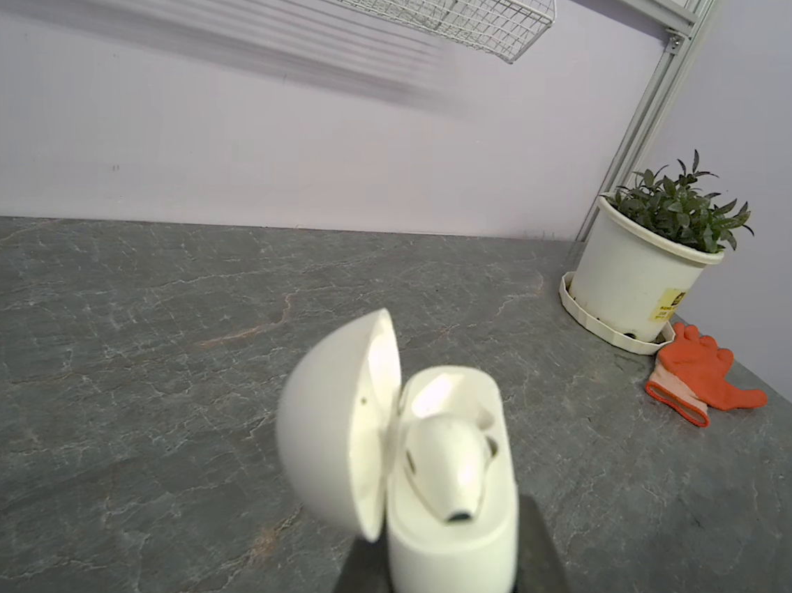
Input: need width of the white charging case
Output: 0.032 metres
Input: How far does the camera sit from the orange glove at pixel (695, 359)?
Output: 0.607 metres
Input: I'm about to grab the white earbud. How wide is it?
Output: 0.013 metres
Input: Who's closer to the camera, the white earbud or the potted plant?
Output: the white earbud
